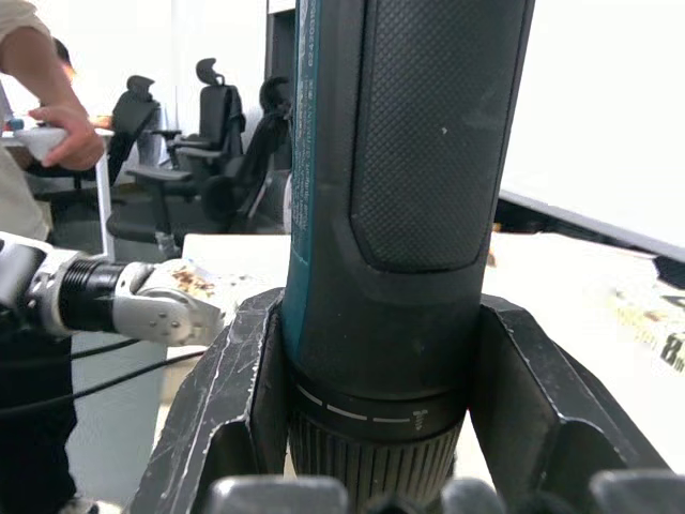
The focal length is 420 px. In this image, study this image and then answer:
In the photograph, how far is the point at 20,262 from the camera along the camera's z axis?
28.8cm

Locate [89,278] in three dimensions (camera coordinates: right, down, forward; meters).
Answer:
(-0.180, 0.017, 0.293)

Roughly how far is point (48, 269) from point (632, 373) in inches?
21.13

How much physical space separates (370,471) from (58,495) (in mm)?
1108

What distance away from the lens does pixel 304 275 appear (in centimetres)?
7.0

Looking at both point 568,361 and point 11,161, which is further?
point 11,161

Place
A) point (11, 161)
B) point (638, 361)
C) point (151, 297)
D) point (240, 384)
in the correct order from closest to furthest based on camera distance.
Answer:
point (240, 384) < point (151, 297) < point (638, 361) < point (11, 161)

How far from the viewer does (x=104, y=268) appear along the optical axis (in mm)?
301

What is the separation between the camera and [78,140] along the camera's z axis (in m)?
0.60

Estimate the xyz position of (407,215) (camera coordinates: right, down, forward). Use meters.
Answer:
(0.009, -0.006, 0.063)

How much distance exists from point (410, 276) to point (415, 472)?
4.1 cm

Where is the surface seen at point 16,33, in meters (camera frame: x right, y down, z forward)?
(-0.463, -0.312, 0.587)

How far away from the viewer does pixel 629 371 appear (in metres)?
0.43

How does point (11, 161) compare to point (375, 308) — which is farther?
point (11, 161)

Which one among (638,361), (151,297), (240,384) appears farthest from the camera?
(638,361)

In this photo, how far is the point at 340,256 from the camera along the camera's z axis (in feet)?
0.21

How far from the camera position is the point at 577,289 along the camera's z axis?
0.63 m

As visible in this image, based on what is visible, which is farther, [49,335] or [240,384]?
[49,335]

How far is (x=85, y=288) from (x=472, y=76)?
0.31 m

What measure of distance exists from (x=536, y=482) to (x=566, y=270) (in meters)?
0.71

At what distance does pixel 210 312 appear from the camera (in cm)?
29.8

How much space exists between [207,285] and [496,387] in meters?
0.27

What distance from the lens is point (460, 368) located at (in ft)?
0.25
